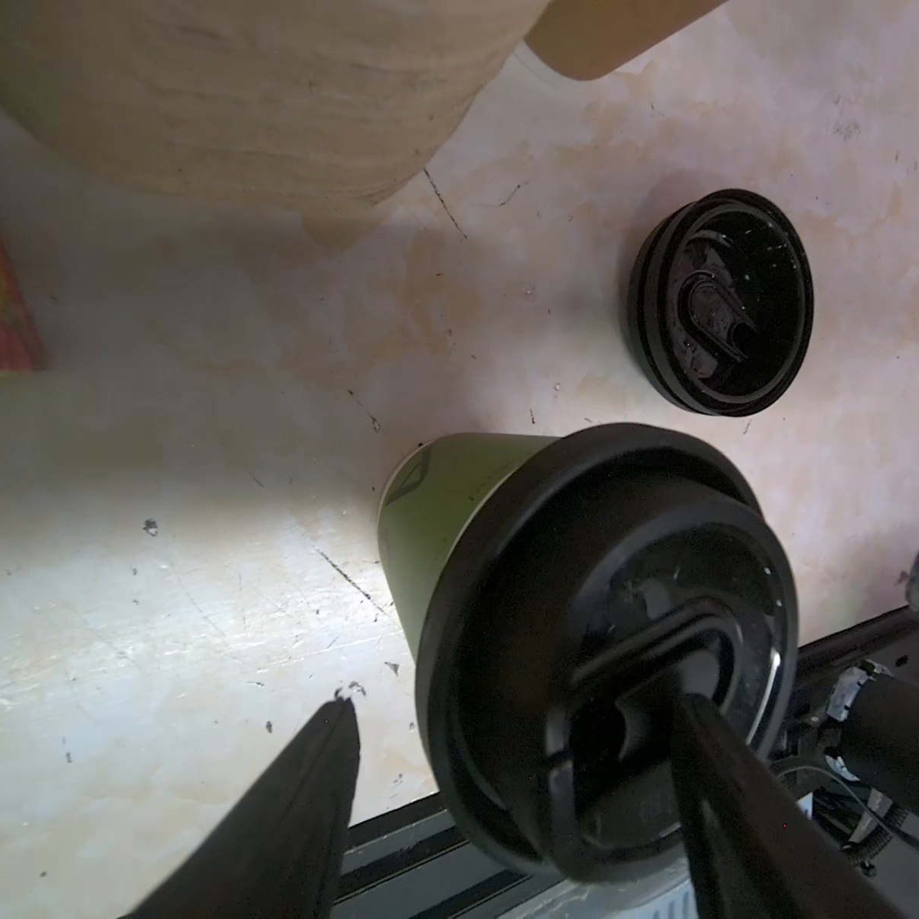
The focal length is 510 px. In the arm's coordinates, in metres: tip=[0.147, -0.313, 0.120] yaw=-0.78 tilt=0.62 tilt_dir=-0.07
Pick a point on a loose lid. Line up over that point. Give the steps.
Loose lid: at (719, 303)
Going straight down, the gripper lands at: (506, 732)
Error right in the picture: about 0.161 m
Error up in the picture: about 0.099 m
Picture right, in the arm's axes = (cos(yaw), sin(yaw)) = (cos(-0.78), sin(-0.78)) = (0.711, -0.703)
Picture up, in the arm's axes = (-sin(yaw), cos(yaw)) = (0.703, 0.711)
Move = error right * picture right + error up * picture up = 0.161 * (0.711, -0.703) + 0.099 * (0.703, 0.711) = (0.184, -0.043) m
Goal = tip + move = (0.147, -0.313) + (0.184, -0.043) = (0.331, -0.356) m
Distance to move = sqrt(0.184^2 + (-0.043)^2) = 0.189 m
Lined up before moving (within 0.02 m)? 0.189 >= 0.02, so no
